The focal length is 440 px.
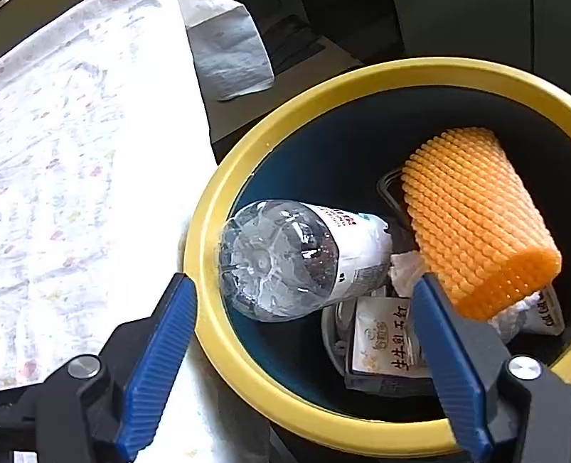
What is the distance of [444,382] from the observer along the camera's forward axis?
89 millimetres

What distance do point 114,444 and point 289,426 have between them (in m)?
0.100

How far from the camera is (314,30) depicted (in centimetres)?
144.9

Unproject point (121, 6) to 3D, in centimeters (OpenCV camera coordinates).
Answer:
(-17.8, -23.3, 39.7)

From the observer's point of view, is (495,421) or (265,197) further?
(265,197)

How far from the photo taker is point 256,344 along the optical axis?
0.712 ft

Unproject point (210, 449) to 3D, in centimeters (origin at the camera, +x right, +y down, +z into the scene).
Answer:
(-3.3, 9.6, 17.3)

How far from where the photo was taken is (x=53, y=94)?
13.03 inches

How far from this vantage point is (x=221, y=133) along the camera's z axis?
4.560 ft

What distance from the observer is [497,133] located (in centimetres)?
24.9

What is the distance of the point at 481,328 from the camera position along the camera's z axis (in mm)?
91

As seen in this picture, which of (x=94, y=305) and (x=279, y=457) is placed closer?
(x=94, y=305)

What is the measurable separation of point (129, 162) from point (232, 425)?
14.6 cm

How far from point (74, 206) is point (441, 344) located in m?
0.200

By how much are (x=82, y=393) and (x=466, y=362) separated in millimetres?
75

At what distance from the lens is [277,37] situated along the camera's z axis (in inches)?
62.62

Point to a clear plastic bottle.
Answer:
(301, 260)

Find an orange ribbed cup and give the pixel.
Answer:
(478, 221)

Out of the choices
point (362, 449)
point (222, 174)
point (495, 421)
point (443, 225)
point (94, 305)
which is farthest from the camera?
point (222, 174)
